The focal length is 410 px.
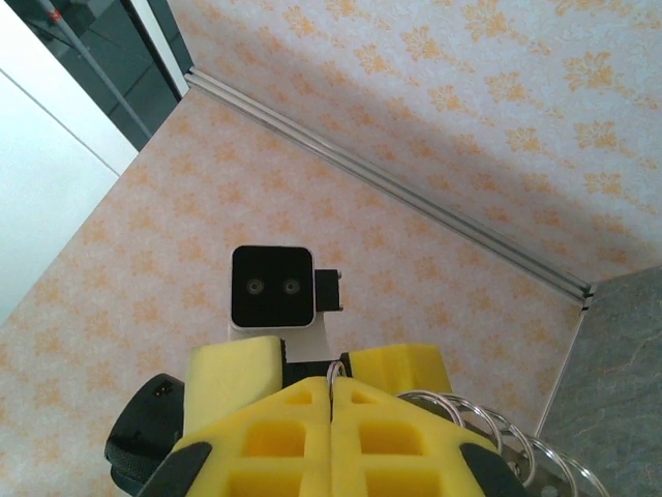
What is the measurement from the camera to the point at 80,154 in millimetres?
2128

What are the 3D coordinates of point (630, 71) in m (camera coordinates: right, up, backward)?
(0.297, 0.174, -0.403)

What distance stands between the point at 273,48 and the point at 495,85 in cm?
38.0

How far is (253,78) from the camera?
80.2 cm

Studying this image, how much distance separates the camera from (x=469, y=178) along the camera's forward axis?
2.322ft

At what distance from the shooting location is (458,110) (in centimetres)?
58.0

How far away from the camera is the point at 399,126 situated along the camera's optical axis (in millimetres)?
689

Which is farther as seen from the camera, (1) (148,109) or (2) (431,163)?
(1) (148,109)

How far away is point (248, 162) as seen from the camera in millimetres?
865

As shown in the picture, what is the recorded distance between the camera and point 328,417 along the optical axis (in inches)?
2.82

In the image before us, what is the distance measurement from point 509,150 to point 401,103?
17.8cm

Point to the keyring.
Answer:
(333, 370)

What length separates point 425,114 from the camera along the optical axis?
624 mm

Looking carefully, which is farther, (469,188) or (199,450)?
(469,188)

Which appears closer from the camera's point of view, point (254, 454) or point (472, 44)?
point (254, 454)

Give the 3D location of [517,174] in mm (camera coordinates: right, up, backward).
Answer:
(286, 111, -632)

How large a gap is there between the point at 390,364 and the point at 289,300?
0.08 metres

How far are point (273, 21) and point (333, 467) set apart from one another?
688 mm
